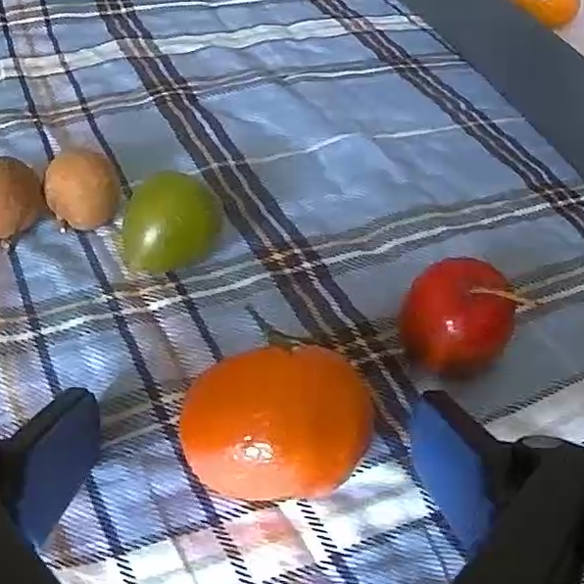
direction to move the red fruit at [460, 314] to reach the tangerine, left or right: left
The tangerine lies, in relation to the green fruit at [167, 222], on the right side of it in the image.
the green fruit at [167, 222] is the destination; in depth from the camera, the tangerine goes farther
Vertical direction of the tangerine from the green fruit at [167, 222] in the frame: down
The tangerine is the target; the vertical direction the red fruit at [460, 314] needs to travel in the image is down.
